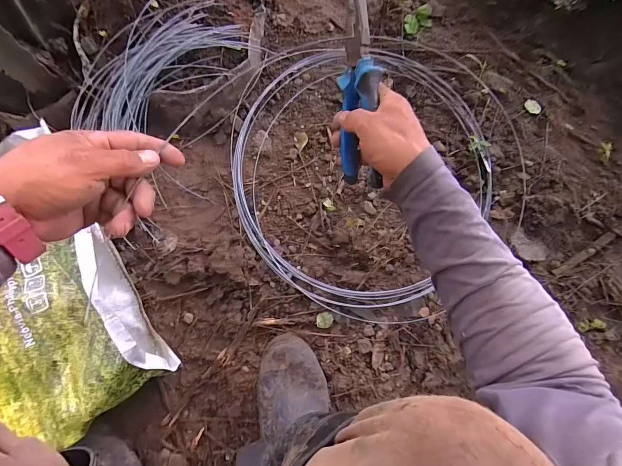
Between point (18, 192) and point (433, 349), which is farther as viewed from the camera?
point (433, 349)

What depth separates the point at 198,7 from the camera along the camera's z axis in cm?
57.9

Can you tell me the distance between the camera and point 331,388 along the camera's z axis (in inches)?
22.89

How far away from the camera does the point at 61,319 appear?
0.490 meters

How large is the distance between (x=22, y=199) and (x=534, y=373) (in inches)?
17.01

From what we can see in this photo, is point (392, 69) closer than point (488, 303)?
No

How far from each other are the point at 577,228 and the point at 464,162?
0.732ft

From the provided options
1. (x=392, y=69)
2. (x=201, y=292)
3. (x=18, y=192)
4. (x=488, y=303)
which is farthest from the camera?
(x=392, y=69)

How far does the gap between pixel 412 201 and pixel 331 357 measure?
0.359 metres

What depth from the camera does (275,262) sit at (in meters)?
0.598

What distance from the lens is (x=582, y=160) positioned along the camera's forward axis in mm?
655

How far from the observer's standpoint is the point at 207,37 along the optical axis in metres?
0.566

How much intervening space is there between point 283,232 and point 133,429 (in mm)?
402

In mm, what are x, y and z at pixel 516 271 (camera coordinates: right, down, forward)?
(193, 36, 320)

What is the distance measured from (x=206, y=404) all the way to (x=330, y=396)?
0.692ft

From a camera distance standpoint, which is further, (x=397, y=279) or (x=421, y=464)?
(x=397, y=279)

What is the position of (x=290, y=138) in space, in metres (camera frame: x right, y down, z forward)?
(-0.040, -0.181, 0.652)

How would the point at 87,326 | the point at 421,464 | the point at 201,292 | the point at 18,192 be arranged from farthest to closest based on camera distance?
the point at 201,292
the point at 87,326
the point at 18,192
the point at 421,464

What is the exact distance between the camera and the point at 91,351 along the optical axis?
0.479 metres

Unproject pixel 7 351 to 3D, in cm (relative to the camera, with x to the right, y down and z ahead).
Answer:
(-42.3, 16.6, 47.5)

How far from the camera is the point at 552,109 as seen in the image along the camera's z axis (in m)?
0.656

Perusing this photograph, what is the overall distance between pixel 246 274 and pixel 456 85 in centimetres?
54.7

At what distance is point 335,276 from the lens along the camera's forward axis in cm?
62.3
